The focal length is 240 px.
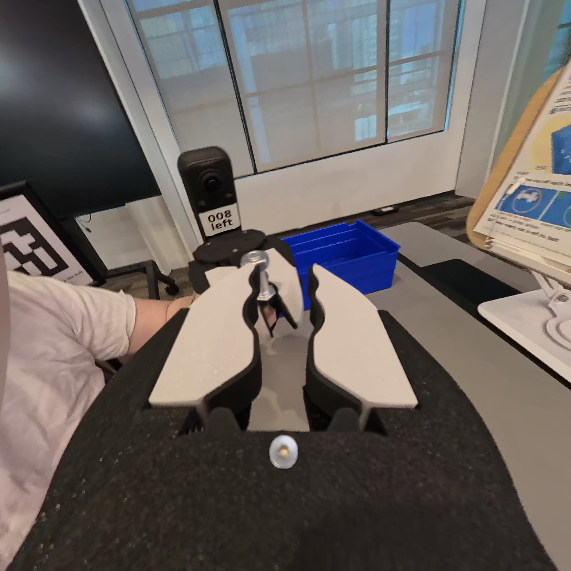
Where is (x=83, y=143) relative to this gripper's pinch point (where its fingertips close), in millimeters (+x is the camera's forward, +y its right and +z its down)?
(1121, -1067, -738)

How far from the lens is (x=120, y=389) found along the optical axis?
0.209ft

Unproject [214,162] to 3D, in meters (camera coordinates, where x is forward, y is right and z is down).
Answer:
(0.203, -0.060, -0.104)

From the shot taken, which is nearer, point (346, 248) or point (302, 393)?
point (302, 393)

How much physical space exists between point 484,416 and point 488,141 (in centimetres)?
339.4

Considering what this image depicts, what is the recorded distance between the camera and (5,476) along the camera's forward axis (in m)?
0.238

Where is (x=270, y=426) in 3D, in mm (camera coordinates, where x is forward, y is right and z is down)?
(336, -21, 199)

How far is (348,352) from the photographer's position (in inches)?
2.98

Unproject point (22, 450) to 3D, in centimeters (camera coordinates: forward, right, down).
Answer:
(25.7, -28.2, 17.7)

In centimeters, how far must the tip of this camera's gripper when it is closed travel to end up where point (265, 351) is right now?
34.4

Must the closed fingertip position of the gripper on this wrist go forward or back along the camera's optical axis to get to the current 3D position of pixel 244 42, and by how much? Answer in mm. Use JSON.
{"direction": "forward", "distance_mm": 2050}

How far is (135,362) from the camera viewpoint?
2.79 inches

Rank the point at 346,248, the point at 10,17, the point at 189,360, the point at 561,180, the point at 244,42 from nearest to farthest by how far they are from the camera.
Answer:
the point at 189,360
the point at 561,180
the point at 346,248
the point at 10,17
the point at 244,42

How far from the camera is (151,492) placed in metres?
0.043

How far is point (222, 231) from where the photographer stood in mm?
260

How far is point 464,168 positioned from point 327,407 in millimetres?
3840

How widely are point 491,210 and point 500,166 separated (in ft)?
0.215

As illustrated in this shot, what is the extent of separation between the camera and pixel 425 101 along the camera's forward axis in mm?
2632

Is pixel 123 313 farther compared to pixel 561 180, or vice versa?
pixel 123 313

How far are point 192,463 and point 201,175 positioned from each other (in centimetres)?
21.2

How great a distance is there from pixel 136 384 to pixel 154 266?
1962mm

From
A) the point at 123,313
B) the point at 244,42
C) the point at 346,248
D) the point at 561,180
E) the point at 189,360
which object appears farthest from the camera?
the point at 244,42

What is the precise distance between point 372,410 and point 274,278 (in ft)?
0.435

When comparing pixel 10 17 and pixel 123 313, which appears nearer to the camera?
pixel 123 313

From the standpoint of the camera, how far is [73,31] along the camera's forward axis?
1074 mm

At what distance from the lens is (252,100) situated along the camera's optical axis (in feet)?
7.885

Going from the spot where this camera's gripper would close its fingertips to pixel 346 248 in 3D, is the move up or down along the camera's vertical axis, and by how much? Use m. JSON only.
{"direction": "up", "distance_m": 0.097}
